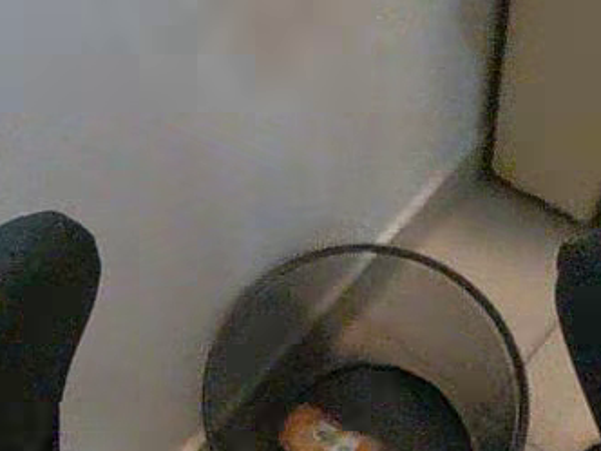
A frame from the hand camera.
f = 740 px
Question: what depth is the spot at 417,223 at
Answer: The spot at 417,223 sits about 87.7cm away.

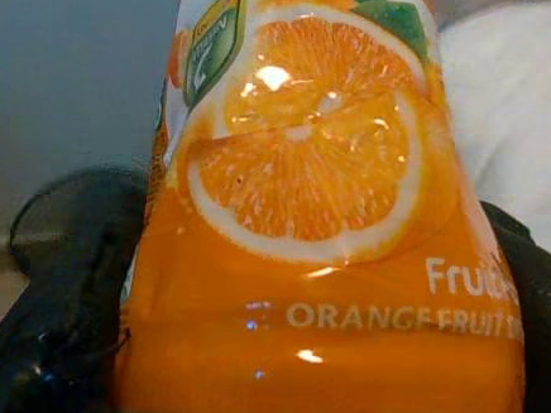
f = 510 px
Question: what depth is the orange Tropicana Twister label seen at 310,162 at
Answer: The orange Tropicana Twister label seen at 310,162 sits about 6.3cm away.

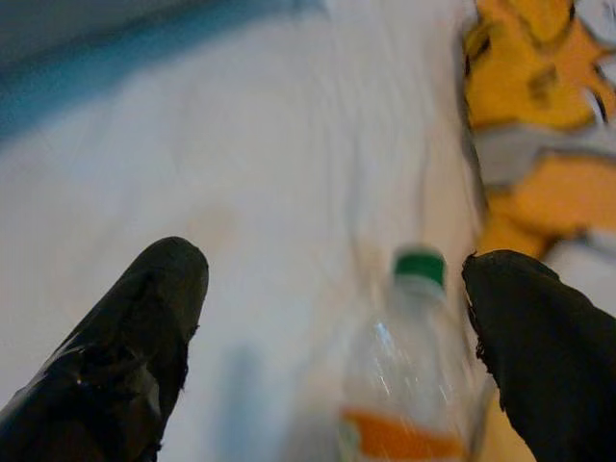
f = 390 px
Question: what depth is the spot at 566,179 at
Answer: The spot at 566,179 sits about 22.6cm away.

